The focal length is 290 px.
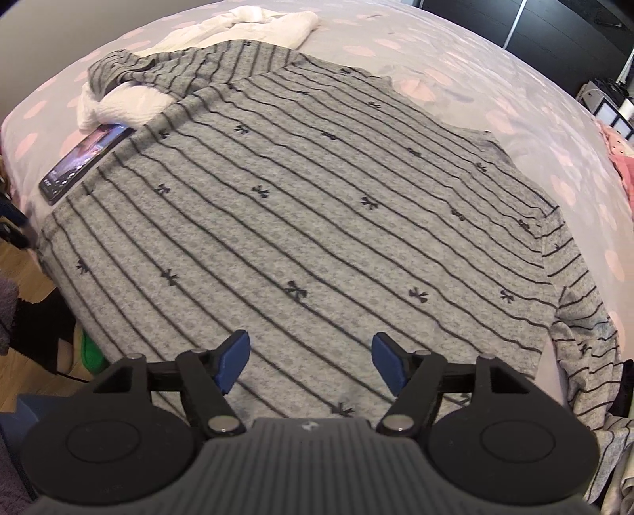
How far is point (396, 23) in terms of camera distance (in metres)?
0.710

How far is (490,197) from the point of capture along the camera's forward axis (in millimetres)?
328

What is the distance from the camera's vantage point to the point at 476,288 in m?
0.263

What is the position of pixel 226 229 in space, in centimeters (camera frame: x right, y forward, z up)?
(-7.8, 26.4, 3.4)

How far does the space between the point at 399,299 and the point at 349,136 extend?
0.684 ft

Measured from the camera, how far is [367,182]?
0.307 meters

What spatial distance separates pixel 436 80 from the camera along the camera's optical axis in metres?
0.482

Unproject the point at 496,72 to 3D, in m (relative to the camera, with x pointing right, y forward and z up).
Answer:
(0.560, 0.631, 0.592)

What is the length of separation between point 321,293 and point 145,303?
0.497ft

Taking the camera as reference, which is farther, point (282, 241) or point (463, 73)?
point (463, 73)

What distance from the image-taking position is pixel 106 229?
0.828ft

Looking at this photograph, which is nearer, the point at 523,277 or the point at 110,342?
the point at 110,342

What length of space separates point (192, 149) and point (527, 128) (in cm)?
63.9

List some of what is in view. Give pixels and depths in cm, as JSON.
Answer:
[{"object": "white fluffy garment", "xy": [131, 107], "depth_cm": 30.0}, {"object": "lit screen", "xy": [81, 164], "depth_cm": 28.9}]

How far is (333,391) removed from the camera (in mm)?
210

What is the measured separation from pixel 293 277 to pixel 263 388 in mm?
95

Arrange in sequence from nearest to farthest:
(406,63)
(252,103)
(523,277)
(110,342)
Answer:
1. (110,342)
2. (523,277)
3. (252,103)
4. (406,63)

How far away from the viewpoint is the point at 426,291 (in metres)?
0.255
